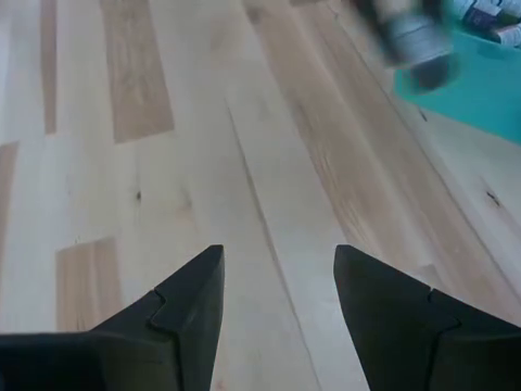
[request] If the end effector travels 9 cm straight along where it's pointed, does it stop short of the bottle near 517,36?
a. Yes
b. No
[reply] a. Yes
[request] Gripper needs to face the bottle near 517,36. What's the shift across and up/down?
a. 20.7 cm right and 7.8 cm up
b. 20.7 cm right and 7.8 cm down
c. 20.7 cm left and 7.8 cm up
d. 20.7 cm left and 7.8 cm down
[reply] a. 20.7 cm right and 7.8 cm up
